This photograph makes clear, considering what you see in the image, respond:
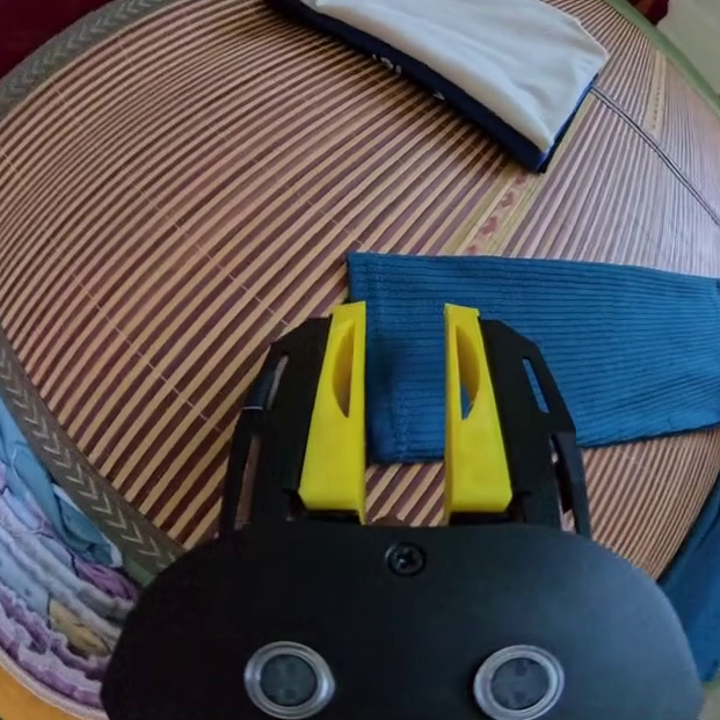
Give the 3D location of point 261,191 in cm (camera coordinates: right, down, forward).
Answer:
(-6.7, -10.7, 18.9)

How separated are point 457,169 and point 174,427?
10.32 inches

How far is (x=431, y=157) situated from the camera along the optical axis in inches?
8.44

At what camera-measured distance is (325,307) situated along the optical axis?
0.618 ft

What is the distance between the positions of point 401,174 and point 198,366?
18.6cm

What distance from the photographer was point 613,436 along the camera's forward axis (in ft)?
0.650

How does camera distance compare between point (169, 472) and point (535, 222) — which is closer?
point (169, 472)

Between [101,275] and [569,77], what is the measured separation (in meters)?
0.439

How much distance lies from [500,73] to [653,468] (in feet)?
1.229

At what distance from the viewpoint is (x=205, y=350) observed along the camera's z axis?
6.85 inches

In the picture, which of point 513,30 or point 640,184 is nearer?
point 513,30

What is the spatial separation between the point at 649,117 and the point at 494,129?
0.386 meters

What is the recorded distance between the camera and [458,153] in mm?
219

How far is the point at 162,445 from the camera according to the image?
164 mm

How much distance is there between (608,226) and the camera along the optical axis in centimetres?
23.1

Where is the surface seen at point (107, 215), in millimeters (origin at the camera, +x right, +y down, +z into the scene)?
(-174, -88, 169)

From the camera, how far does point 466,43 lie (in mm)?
193

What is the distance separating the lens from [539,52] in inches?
7.86

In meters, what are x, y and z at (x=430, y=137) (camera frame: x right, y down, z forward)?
(0.054, -0.177, 0.217)

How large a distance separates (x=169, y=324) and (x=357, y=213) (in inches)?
5.32
